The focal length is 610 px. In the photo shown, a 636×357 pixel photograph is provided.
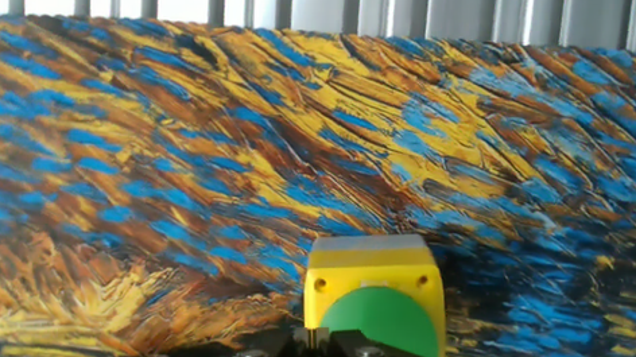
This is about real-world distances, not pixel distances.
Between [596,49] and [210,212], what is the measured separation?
0.820 feet

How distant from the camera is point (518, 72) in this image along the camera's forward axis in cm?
35.9

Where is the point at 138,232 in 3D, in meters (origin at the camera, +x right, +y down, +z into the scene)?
(-0.114, 0.034, 0.387)

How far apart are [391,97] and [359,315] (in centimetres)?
14.0

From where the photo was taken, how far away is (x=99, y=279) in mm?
392

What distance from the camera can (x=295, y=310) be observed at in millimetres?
391

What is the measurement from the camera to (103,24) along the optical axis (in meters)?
0.367

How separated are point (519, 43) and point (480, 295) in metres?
0.155

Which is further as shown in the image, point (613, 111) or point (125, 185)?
point (125, 185)

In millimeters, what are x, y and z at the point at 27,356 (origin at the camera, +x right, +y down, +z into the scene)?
(-190, 116, 403)

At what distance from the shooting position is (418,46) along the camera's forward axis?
36.0 centimetres

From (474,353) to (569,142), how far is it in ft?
0.472

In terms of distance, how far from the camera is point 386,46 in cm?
36.0

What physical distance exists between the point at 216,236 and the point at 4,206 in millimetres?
135

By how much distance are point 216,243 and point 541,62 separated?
0.740ft

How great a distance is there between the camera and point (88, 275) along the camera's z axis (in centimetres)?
39.2

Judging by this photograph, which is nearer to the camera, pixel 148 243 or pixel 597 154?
pixel 597 154

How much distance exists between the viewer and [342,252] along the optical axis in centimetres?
34.5

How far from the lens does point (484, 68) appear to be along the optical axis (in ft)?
1.182

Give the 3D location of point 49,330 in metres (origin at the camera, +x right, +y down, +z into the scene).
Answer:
(-0.174, 0.098, 0.399)

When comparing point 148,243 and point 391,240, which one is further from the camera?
point 148,243
